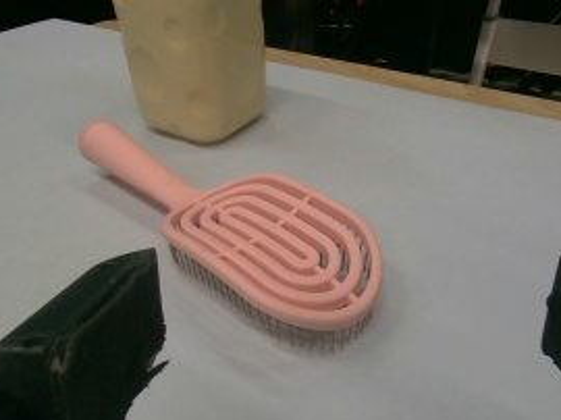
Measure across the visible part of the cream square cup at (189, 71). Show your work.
Actual span ≈ 9.9 cm
Opposite edges: (129, 71), (264, 71)
Span in the image = 264 - 129 = 135 px
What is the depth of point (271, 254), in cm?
21.0
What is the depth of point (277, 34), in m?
1.591
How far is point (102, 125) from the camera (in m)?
0.291
